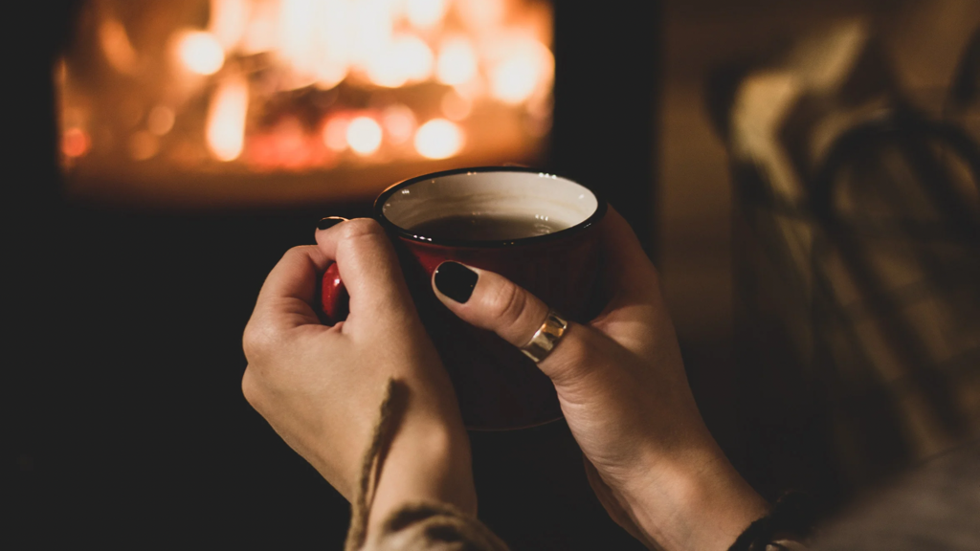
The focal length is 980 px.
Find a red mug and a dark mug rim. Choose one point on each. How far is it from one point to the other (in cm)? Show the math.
Red mug: at (515, 259), depth ≈ 35.4 cm
Dark mug rim: at (484, 241), depth ≈ 34.8 cm
Difference in the image plane ≈ 1.3 cm
Depth difference = 35.4 - 34.8 = 0.6 cm
Total distance = √(difference in the image plane² + depth difference²) = √(1.3² + 0.6²) = 1.4 cm
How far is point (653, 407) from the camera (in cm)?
39.6
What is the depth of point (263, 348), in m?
0.380
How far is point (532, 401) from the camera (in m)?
0.383
